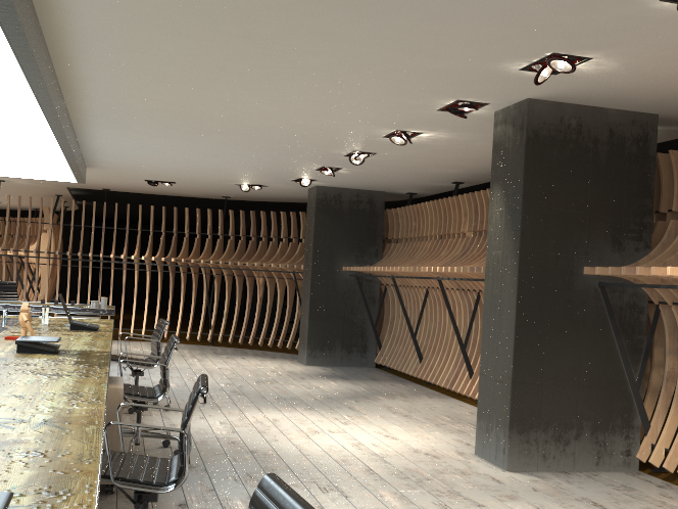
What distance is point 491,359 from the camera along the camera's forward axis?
7.03 metres

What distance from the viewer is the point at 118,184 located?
1604 centimetres

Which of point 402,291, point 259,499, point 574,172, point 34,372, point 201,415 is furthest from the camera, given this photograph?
point 402,291

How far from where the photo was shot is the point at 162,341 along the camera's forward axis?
1719cm

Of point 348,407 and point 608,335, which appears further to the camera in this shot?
point 348,407

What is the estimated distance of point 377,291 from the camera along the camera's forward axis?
46.7 feet

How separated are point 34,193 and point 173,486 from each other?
1678 centimetres

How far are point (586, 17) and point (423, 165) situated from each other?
20.3 ft

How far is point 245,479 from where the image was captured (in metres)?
5.94

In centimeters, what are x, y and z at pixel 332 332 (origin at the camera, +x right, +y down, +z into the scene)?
(-10, 121, 1405)

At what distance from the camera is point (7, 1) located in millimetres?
4296

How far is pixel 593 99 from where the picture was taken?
21.7ft

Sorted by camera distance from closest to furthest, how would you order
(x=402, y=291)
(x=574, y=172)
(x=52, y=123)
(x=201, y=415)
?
(x=574, y=172), (x=52, y=123), (x=201, y=415), (x=402, y=291)

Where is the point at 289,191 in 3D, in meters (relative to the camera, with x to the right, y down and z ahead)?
(-0.83, -1.05, 15.33)

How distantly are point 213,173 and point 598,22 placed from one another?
9.08m

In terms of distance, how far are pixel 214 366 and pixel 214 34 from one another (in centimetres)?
814

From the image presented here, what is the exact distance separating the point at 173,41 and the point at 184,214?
1974cm

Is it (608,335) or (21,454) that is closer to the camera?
(21,454)

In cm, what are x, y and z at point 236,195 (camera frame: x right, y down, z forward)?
(-188, -108, 1680)

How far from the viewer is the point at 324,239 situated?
46.1 feet

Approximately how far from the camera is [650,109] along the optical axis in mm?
6819

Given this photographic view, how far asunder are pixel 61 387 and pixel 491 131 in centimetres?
502

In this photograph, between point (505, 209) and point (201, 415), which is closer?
point (505, 209)
